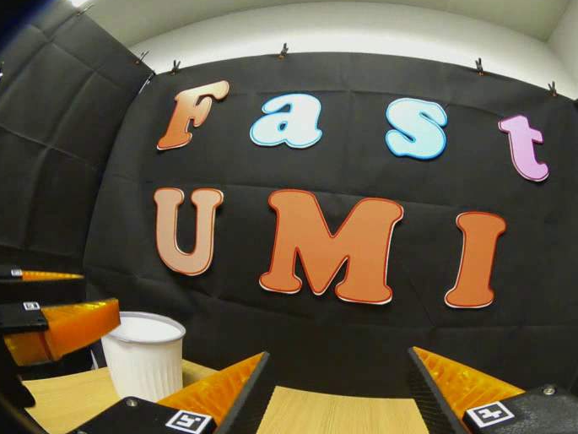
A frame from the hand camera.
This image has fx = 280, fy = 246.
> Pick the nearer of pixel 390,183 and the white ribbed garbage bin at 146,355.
From the camera's viewpoint, the closer of pixel 390,183 and the white ribbed garbage bin at 146,355 is the white ribbed garbage bin at 146,355.
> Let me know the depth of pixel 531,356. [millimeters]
From where the picture was taken, pixel 531,356 is about 468 mm away.
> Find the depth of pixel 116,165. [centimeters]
The range from the camera to pixel 116,165 is 100 cm.
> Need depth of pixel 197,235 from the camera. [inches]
In camera coordinates, pixel 197,235 has a depth of 31 in.
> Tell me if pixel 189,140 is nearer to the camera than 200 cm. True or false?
True
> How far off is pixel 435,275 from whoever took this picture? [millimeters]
The camera sees pixel 435,275 at a depth of 610 mm.
